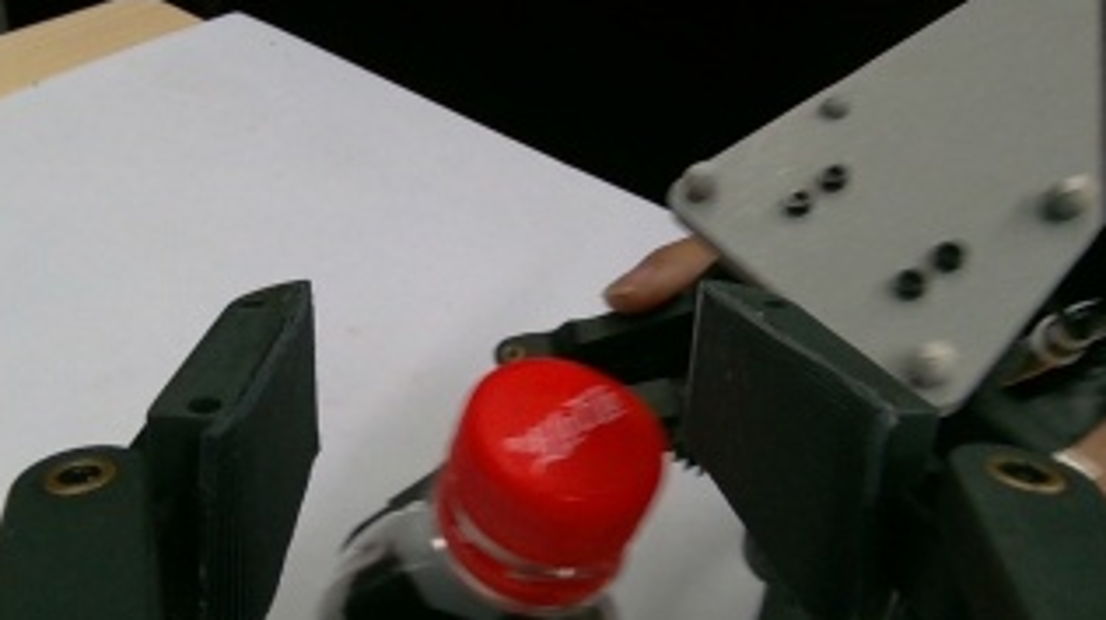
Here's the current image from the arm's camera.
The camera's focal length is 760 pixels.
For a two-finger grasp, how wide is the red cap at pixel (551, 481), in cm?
2.8 centimeters
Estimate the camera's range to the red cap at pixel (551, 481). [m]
0.105 meters
